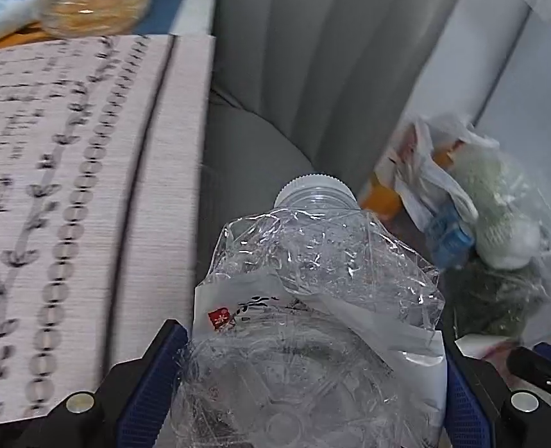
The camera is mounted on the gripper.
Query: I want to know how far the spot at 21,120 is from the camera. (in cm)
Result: 23 centimetres.
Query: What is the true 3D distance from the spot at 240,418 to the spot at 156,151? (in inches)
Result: 7 inches.
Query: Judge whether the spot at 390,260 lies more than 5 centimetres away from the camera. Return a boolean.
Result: True
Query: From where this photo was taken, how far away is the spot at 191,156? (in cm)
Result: 23 centimetres.
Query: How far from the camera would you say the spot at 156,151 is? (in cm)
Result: 23 centimetres.
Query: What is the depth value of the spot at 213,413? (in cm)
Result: 10 centimetres.
